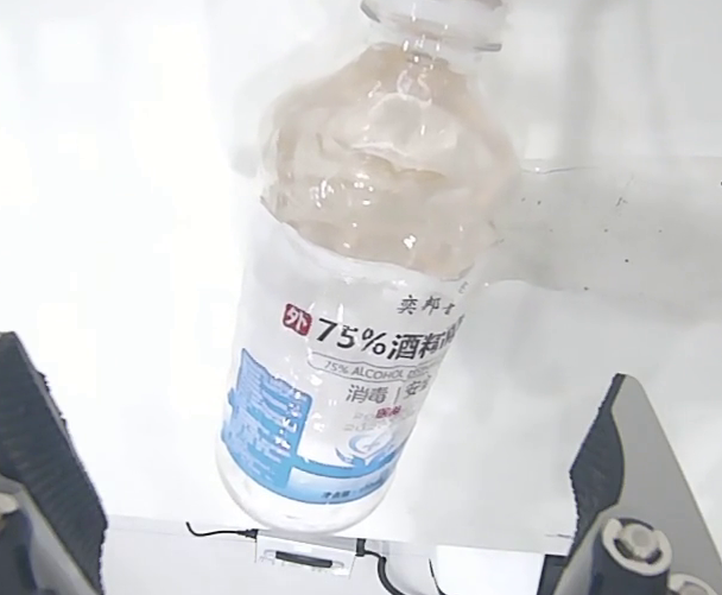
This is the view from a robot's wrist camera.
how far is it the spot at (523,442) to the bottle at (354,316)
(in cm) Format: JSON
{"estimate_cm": 14.3}
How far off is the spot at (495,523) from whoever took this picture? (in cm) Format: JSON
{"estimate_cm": 28.2}
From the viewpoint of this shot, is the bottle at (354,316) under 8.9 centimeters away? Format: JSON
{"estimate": false}
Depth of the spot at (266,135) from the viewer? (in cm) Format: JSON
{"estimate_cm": 17.6}
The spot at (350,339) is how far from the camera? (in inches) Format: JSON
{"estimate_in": 5.5}
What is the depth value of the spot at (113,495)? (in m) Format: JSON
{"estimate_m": 0.297}
